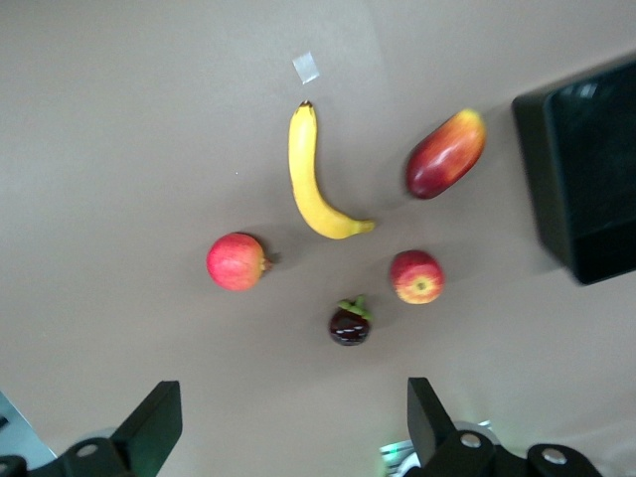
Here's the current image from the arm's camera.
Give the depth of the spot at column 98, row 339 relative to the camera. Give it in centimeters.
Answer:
62.3 centimeters
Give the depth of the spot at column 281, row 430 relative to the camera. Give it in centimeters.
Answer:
68.6 centimeters
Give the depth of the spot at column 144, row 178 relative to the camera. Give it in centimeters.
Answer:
52.7 centimeters
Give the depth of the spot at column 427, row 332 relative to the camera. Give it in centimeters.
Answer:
60.7 centimeters
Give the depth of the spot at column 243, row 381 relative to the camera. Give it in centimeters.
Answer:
64.8 centimeters
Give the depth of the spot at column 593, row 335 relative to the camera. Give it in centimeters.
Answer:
60.4 centimeters
